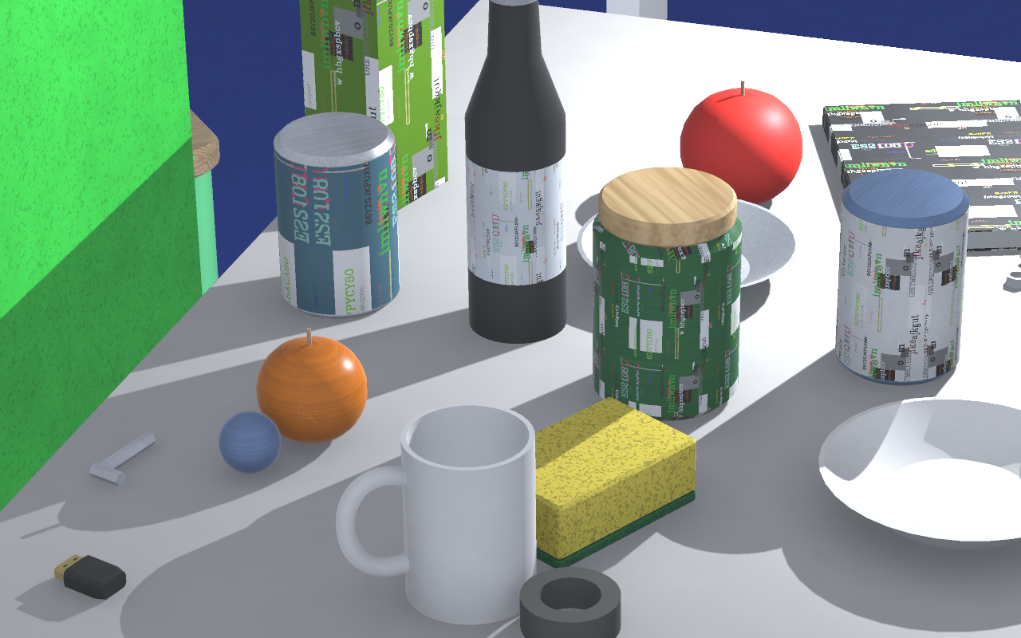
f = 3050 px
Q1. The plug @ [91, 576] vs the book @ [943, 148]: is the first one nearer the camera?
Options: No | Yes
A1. Yes

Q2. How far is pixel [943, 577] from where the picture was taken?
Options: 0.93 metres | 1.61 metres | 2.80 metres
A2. 1.61 metres

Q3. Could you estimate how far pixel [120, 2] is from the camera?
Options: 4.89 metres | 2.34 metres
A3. 2.34 metres

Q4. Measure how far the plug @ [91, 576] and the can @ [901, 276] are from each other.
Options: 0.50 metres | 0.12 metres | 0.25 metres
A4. 0.50 metres

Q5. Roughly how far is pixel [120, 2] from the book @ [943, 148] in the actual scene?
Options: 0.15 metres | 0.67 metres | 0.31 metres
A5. 0.67 metres

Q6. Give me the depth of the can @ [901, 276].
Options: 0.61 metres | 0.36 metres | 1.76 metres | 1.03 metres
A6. 1.76 metres

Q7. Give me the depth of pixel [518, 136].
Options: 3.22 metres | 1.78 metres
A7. 1.78 metres

